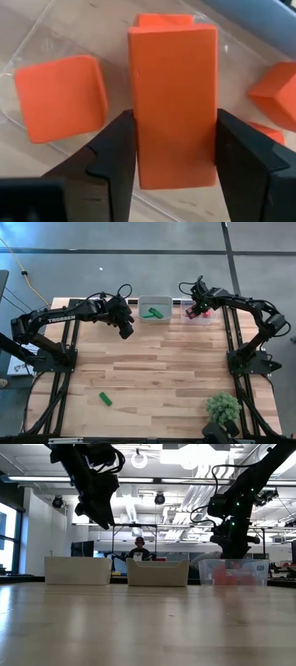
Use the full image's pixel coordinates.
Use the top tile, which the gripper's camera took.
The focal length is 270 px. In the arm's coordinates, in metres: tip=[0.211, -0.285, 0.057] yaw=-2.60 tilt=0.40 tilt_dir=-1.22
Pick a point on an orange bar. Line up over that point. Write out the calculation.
Orange bar: pixel (174, 94)
Going straight down, the gripper lands at: (174, 120)
Offset right in the image ~ -0.004 m
Offset up in the image ~ 0.011 m
Image right, in the arm's axes = (cos(yaw), sin(yaw)) = (cos(-2.60), sin(-2.60)) = (-0.857, -0.516)
Image up, in the arm's axes = (-sin(yaw), cos(yaw)) = (0.516, -0.857)
Move = offset right * image right + offset up * image up = -0.004 * (-0.857, -0.516) + 0.011 * (0.516, -0.857) = (0.009, -0.007) m
Goal = tip + move = (0.211, -0.285) + (0.009, -0.007) = (0.220, -0.292) m
Distance to move = sqrt(0.009**2 + (-0.007)**2) = 0.011 m
Lined up before the move (within 0.02 m)? 0.011 < 0.02, so yes
